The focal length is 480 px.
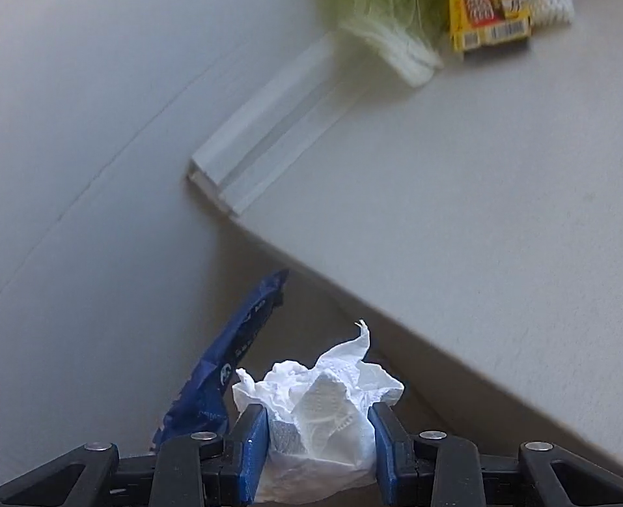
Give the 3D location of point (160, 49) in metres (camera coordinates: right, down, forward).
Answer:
(-0.123, -0.170, 0.368)

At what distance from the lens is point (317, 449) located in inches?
4.30

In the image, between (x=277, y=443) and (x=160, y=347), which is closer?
(x=277, y=443)

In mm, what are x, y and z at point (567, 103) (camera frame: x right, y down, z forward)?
(160, -98, 270)

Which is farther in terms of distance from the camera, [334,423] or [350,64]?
[350,64]

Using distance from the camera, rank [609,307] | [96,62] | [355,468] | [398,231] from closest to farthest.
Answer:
[355,468] → [609,307] → [398,231] → [96,62]

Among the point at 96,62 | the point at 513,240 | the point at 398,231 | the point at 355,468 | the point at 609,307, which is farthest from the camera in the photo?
the point at 96,62

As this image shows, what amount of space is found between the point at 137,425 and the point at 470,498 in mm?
443

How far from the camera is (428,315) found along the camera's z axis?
228 millimetres

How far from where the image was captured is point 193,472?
76 mm

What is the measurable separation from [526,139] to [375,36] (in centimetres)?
19.2

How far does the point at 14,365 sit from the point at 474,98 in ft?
1.430

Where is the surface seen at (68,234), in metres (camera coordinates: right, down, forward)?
(-0.200, -0.019, 0.373)

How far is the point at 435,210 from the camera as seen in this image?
0.903 feet

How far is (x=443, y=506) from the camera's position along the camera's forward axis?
65 mm

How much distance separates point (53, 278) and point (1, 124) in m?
0.137

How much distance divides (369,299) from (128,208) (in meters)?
0.236

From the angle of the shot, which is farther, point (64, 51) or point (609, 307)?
point (64, 51)

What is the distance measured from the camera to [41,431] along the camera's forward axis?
1.302 feet

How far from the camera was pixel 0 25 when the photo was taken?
29.8 cm

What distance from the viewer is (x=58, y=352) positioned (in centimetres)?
39.1

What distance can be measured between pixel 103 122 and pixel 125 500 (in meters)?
0.352

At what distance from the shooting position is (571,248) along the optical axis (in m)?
0.204
